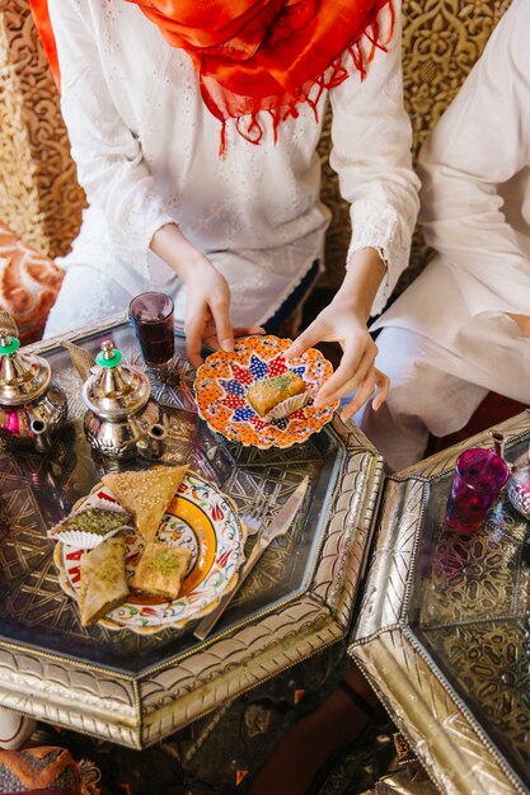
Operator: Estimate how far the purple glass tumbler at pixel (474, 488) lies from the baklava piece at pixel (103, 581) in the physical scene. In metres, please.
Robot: Around 0.39 m
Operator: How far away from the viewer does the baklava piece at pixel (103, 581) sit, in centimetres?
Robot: Around 102 cm
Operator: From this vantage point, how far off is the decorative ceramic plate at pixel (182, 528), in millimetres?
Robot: Around 1093 mm
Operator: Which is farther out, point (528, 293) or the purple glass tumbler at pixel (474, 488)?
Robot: Point (528, 293)
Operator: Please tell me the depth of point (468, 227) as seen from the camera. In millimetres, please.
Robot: Around 1426 mm
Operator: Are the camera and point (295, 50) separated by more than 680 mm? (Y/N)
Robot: Y
